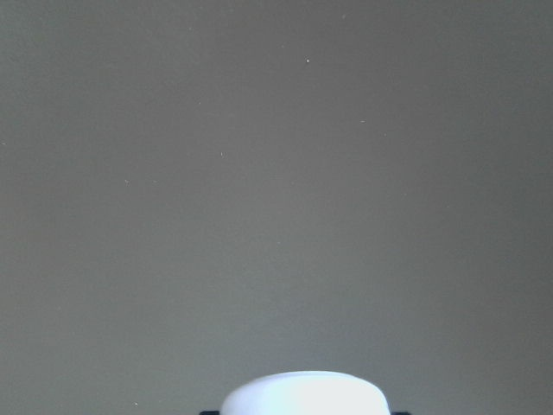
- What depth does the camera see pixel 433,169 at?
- 30.7 centimetres.
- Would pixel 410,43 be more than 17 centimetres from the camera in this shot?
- Yes.
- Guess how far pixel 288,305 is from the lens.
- 40.8 centimetres.
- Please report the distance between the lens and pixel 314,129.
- 30.2 centimetres.
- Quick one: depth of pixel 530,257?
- 33.6 centimetres.
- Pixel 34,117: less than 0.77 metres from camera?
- Yes.
